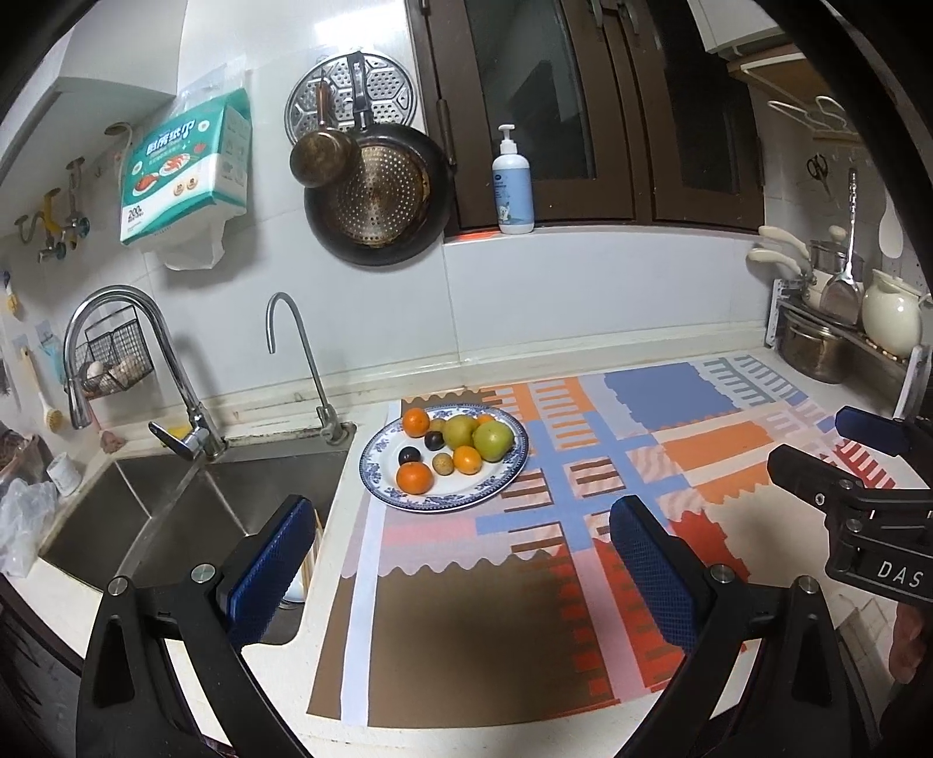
> Find the mat and give the pixel.
(467,630)
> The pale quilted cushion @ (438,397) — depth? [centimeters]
This image doesn't seem to have a pale quilted cushion in it.
